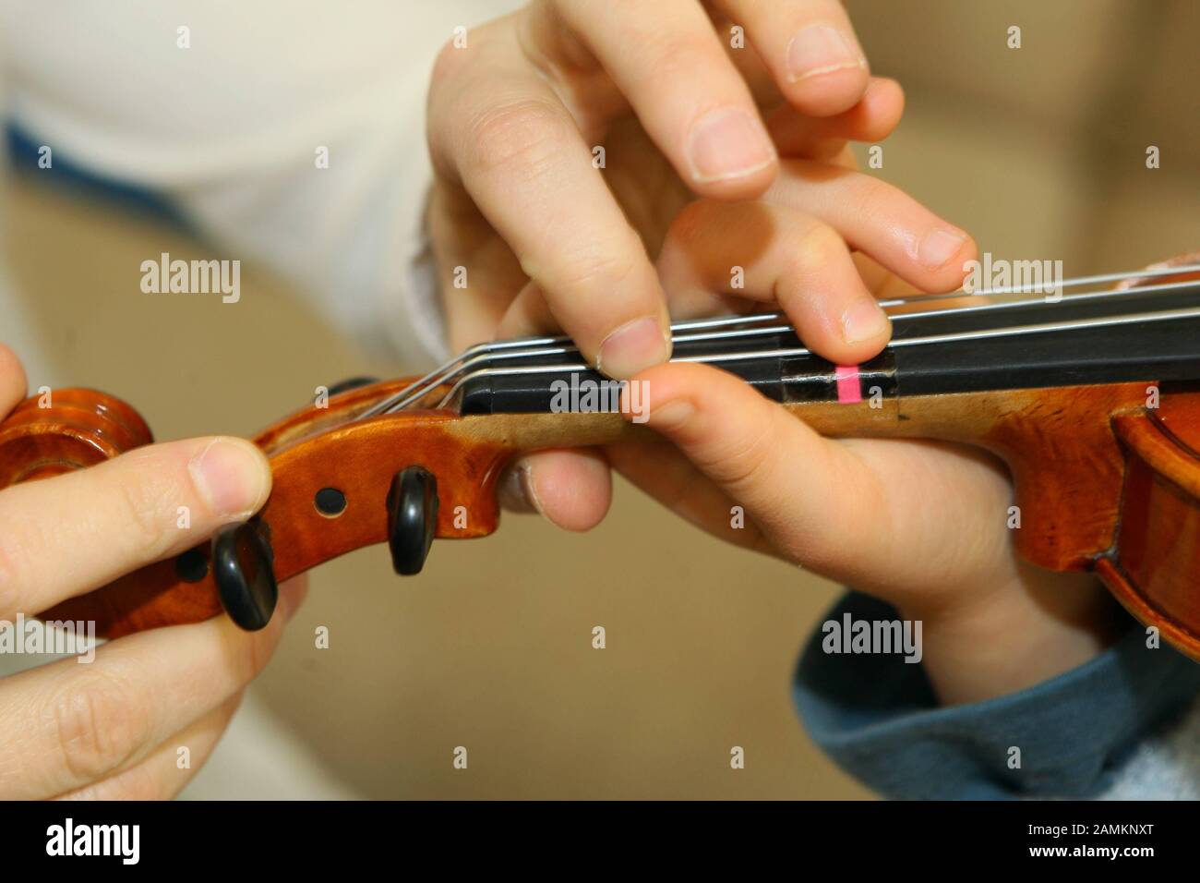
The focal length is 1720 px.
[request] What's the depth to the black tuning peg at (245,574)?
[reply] 26.7 centimeters
